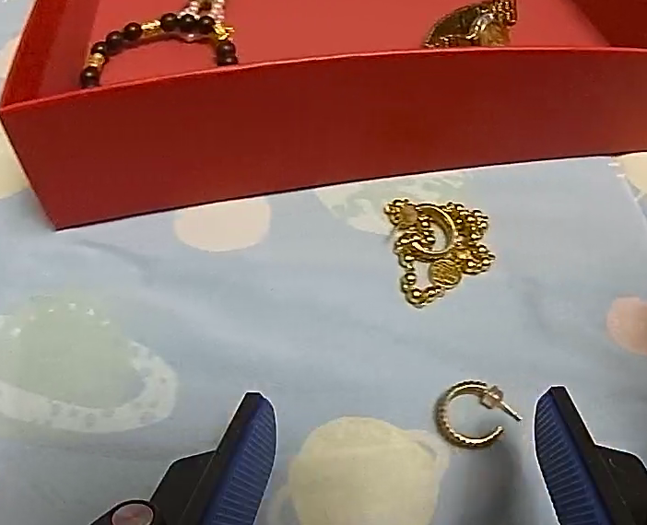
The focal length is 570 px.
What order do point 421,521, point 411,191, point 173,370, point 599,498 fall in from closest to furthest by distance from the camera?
point 599,498 → point 421,521 → point 173,370 → point 411,191

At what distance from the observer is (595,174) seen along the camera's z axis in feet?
0.608

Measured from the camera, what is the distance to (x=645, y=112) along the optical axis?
6.83 inches

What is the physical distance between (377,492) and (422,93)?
0.105 metres

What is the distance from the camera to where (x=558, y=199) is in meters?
0.178

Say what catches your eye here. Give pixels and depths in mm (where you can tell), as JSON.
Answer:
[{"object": "gold earring", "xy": [470, 414], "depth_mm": 137}, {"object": "gold chain", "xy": [439, 249]}, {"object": "red box", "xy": [349, 132], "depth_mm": 160}]

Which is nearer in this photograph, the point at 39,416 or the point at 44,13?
the point at 39,416

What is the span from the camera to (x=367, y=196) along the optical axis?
17.6cm

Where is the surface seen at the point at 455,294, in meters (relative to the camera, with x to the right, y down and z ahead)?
(0.037, 0.009, 0.157)

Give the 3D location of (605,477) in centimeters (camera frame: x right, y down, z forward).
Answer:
(4.5, 3.5, 8.0)

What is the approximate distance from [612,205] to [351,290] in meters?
0.097

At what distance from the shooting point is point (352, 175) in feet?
0.577

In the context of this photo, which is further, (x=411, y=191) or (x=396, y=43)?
(x=396, y=43)

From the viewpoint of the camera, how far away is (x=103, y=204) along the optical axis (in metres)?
0.162

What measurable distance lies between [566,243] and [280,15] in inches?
6.08

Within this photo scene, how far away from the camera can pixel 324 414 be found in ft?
0.450

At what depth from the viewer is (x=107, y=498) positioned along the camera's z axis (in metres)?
0.123

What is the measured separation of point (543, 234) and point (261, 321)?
0.090 metres
